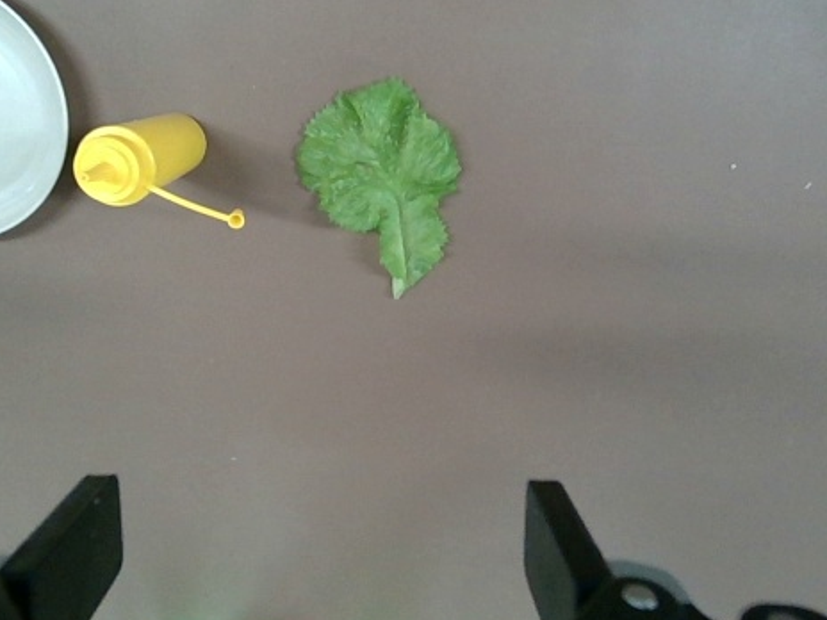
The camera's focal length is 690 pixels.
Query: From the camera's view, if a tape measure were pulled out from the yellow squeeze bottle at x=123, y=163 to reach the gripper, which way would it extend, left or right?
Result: right
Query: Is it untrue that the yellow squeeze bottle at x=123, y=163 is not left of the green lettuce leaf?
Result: yes
